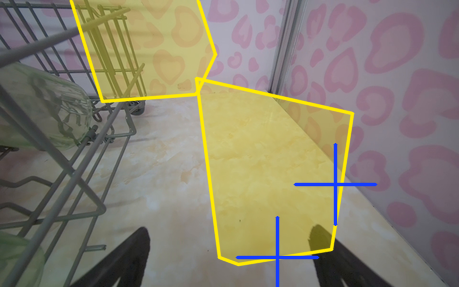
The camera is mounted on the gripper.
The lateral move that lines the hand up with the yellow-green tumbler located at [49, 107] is 174 millimetres left.
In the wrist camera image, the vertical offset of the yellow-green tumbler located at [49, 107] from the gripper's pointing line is 48 millimetres up.
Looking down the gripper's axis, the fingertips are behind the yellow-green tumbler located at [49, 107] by 97 millimetres.
